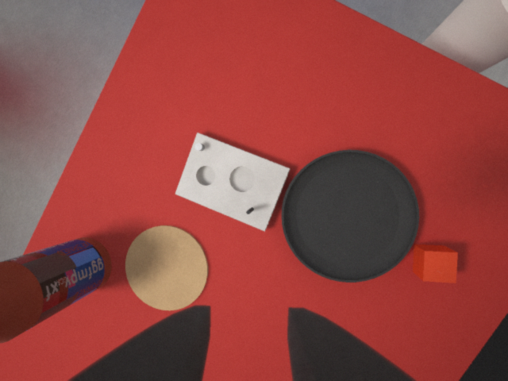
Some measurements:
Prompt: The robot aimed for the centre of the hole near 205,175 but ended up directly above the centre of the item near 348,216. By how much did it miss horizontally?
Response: about 161 millimeters

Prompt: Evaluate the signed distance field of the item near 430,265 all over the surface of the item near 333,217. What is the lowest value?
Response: about 7 millimeters

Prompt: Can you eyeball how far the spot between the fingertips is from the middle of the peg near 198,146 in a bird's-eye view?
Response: about 123 millimeters

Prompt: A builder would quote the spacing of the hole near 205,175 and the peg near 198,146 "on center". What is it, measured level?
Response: about 32 millimeters

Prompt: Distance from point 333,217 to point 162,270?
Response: about 210 millimeters

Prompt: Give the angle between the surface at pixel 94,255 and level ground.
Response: about 90°

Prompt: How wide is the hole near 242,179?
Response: about 28 millimeters

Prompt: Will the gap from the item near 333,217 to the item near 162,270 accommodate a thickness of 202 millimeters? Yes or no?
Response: no

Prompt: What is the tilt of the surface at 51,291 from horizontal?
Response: about 90°

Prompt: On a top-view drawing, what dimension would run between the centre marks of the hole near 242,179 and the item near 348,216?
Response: about 120 millimeters

